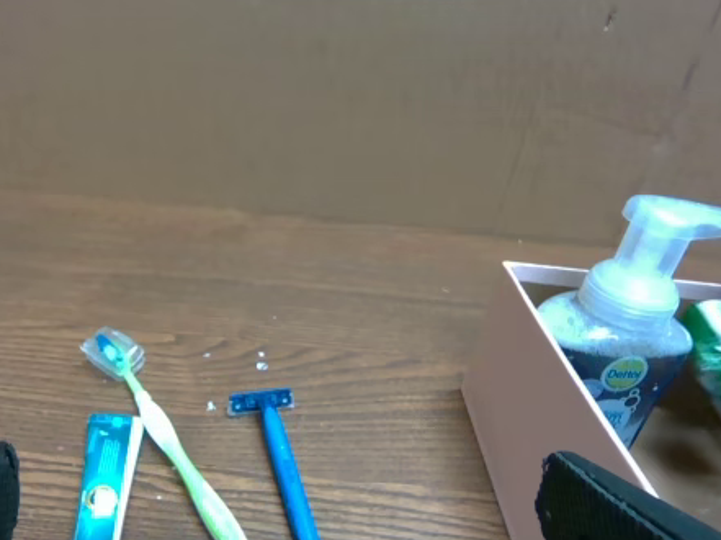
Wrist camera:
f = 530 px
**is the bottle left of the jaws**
No.

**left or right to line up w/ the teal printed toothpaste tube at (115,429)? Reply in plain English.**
From what I can see, left.

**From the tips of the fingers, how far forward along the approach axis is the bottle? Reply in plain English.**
15.8 centimetres or so.

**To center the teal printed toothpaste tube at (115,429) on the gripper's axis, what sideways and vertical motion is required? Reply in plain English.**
The gripper should go 9.6 centimetres left and 13.7 centimetres down.

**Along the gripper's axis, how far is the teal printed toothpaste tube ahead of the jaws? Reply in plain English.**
16.4 centimetres.

